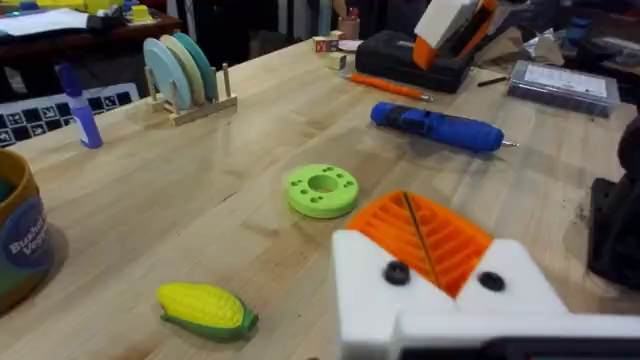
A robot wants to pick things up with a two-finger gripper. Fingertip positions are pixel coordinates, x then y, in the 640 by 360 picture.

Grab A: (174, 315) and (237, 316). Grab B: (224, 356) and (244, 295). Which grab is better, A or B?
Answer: B

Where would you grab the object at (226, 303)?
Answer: [[155, 330], [255, 307]]

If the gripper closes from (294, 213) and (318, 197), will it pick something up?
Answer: Yes

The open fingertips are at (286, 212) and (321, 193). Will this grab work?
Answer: Yes

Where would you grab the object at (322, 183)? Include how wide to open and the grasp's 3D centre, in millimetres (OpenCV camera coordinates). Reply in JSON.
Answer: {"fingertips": [[312, 222], [362, 190]], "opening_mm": 89, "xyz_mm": [26, 27, 441]}

